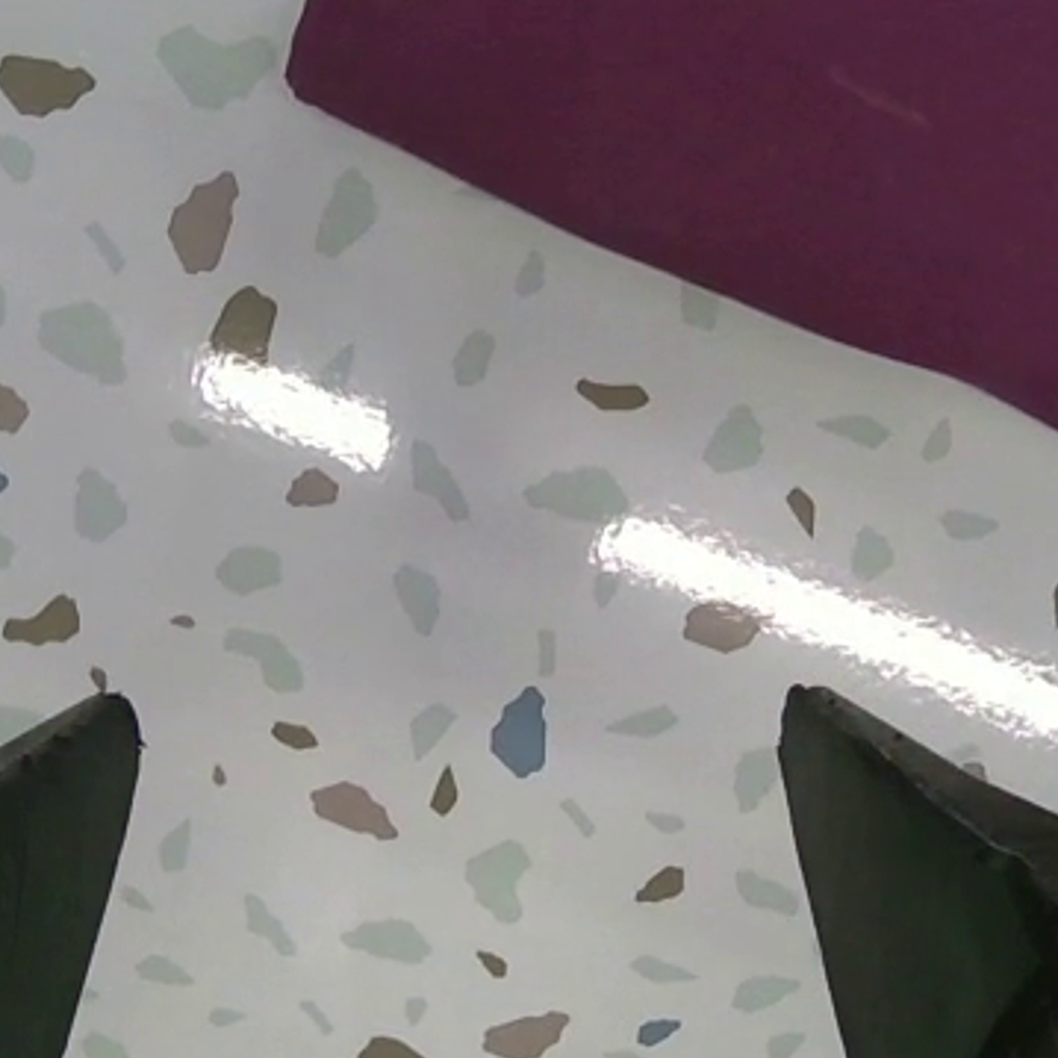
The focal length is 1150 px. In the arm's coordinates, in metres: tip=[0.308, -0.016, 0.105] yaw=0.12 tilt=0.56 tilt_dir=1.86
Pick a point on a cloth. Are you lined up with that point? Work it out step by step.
Cloth: pixel (1044, 101)
Spot straight below the gripper: (523, 506)
Offset right in the image ≈ 0.092 m
Offset up in the image ≈ 0.080 m
Image right, in the arm's axes = (cos(yaw), sin(yaw)) = (cos(0.12), sin(0.12)) = (0.993, 0.120)
Image up, in the arm's axes = (-sin(yaw), cos(yaw)) = (-0.120, 0.993)
Move = offset right · image right + offset up · image up = 0.092 · (0.993, 0.120) + 0.080 · (-0.120, 0.993) = (0.082, 0.090) m
New position = tip + move = (0.308, -0.016) + (0.082, 0.090) = (0.390, 0.074) m
Distance to move = √(0.082² + 0.090²) = 0.122 m
Lined up (within 0.02 m)? 0.122 ≥ 0.02, so no
